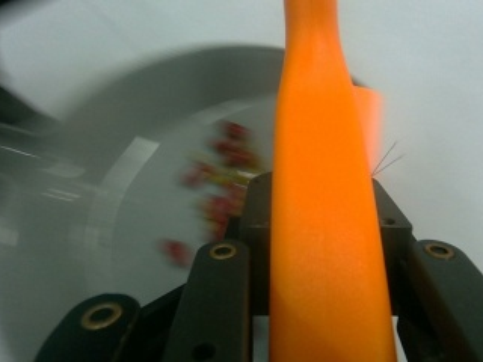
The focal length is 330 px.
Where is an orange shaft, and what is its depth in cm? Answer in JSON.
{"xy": [325, 227], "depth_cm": 7.3}
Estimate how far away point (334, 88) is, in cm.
9.2
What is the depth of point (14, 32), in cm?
29.2
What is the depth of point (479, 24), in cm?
19.9
